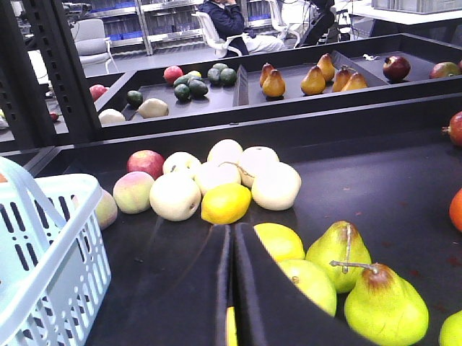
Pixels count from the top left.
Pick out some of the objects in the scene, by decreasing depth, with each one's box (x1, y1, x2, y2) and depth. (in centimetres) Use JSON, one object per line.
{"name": "red apple", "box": [163, 66, 184, 85], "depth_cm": 147.0}
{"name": "brown orange pear", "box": [260, 63, 275, 87], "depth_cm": 121.3}
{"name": "brown orange pear", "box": [317, 53, 336, 82], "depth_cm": 120.8}
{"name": "brown orange pear", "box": [262, 69, 285, 97], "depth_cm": 114.4}
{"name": "brown orange pear", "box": [300, 66, 326, 95], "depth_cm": 111.7}
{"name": "red apple", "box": [383, 56, 411, 82], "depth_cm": 110.5}
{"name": "brown orange pear", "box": [332, 66, 352, 92], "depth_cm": 102.9}
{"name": "brown orange pear", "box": [341, 72, 367, 92], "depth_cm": 96.8}
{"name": "red apple", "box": [127, 150, 165, 179], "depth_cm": 71.4}
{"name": "peach", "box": [113, 172, 154, 214], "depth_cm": 63.1}
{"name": "yellow lemon", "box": [201, 182, 251, 224], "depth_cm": 56.2}
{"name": "yellow lemon", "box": [254, 223, 305, 262], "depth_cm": 44.8}
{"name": "green pear", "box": [305, 221, 372, 293], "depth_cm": 40.4}
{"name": "green pear", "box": [344, 263, 429, 346], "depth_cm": 33.6}

